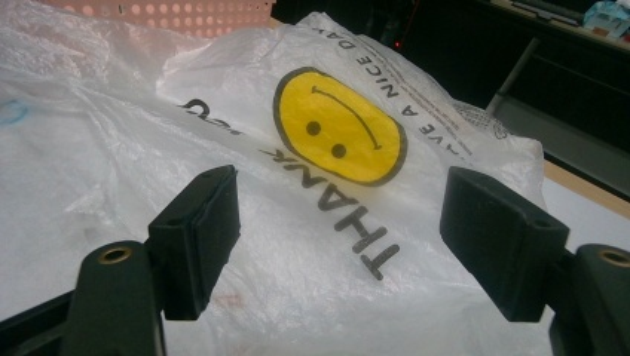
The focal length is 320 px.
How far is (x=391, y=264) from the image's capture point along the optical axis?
225mm

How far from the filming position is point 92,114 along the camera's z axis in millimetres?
273

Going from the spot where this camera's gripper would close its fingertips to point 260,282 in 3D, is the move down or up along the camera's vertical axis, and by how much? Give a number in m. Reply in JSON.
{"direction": "down", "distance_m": 0.054}

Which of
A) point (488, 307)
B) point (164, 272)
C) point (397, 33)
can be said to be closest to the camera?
point (164, 272)

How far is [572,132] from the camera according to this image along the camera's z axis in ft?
4.47

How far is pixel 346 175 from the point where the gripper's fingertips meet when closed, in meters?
0.16

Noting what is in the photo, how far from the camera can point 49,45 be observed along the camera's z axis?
32.1 cm

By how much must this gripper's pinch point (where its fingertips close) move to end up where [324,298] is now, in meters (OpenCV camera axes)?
(-0.003, 0.064, 0.082)

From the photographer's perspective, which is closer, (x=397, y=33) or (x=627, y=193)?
(x=627, y=193)

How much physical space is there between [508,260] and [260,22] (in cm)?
47.0

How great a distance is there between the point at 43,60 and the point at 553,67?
1.65 m

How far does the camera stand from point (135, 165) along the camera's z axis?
0.795 feet

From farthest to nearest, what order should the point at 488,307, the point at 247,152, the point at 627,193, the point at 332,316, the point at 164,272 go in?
the point at 627,193
the point at 247,152
the point at 488,307
the point at 332,316
the point at 164,272

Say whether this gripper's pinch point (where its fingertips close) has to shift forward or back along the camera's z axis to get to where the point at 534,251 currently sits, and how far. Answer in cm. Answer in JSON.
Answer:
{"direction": "back", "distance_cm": 4.1}

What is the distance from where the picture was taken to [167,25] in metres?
0.36

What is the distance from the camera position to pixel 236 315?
175 millimetres

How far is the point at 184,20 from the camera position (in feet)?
1.23

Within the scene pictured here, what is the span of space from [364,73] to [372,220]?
12.8 centimetres

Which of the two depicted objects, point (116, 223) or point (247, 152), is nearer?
point (116, 223)

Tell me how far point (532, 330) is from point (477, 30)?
1.68 meters

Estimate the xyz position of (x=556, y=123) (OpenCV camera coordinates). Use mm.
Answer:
(1055, -240, 1390)

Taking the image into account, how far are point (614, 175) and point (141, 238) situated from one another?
1.75 metres

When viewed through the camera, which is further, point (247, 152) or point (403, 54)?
point (403, 54)

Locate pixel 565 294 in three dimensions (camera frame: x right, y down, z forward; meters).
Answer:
(0.052, 0.024, 0.066)

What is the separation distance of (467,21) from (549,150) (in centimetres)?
73.0

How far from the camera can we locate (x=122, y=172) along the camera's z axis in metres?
0.23

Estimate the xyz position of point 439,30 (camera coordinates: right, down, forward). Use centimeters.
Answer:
(68.4, -81.3, 175.1)
